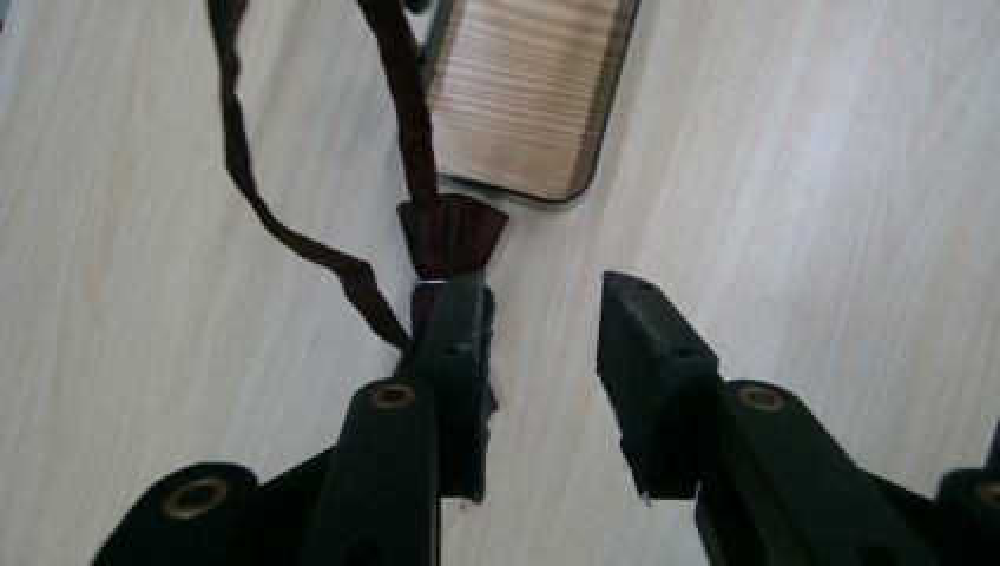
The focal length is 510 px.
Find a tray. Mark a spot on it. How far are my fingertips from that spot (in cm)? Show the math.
Where the fingertips would meet: pixel (543, 317), depth ≈ 11.4 cm
Tray: pixel (527, 90), depth ≈ 27.0 cm
Ahead = object depth − fingertip depth = 27.0 − 11.4 = 15.6 cm
Right of the fingertips ≈ 0.5 cm
Down from the fingertips ≈ -10.9 cm
Distance = √(ahead² + right² + down²) = √(15.6² + 0.5² + (-10.9)²) = 19.0 cm
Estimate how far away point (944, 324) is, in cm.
25.3
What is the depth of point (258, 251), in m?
0.29
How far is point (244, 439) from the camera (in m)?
0.29
